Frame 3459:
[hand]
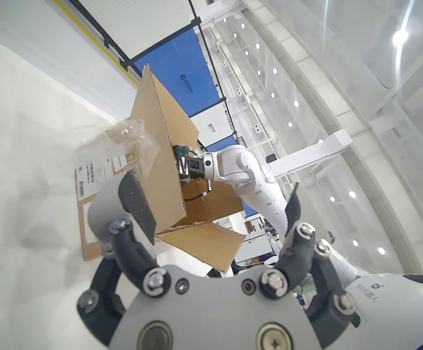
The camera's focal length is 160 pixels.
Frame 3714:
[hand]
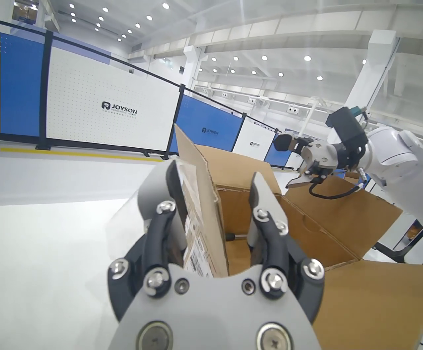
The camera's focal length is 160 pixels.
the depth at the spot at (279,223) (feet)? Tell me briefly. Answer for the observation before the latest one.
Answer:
I'd estimate 1.5 feet.
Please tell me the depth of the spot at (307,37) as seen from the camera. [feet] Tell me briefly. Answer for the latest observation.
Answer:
Its depth is about 21.9 feet.
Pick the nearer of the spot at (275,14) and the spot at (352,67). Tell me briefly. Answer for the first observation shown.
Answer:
The spot at (352,67), I think.
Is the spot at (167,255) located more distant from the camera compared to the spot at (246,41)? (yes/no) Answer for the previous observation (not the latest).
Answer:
No
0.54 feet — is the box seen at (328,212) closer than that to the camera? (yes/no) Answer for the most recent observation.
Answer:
No
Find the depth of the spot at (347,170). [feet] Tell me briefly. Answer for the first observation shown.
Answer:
About 24.3 feet.
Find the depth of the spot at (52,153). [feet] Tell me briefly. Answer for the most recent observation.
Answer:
Estimated at 5.4 feet.
